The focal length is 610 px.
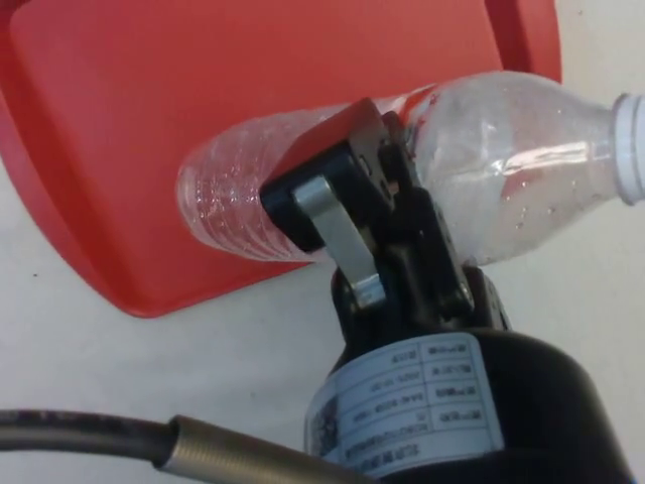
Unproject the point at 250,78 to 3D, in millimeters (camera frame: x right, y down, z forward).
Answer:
(-53, -126, 444)

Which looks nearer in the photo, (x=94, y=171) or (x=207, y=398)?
(x=94, y=171)

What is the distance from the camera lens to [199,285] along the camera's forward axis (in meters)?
0.49

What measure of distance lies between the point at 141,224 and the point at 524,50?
307mm

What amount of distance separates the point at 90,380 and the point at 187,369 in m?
0.09

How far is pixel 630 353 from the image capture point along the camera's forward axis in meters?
0.49

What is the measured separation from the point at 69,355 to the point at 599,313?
1.436 feet

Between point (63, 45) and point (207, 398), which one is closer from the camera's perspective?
point (63, 45)

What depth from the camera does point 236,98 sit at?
1.474ft

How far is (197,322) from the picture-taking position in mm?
511

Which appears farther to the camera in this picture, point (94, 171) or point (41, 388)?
point (41, 388)

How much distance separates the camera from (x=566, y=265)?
0.47 meters

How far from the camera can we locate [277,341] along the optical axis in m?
0.51

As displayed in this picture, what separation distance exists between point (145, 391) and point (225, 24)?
12.25 inches

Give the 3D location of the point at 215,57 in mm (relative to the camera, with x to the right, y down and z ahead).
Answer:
(-78, -140, 442)

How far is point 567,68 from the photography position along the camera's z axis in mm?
425

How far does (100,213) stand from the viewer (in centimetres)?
48.3
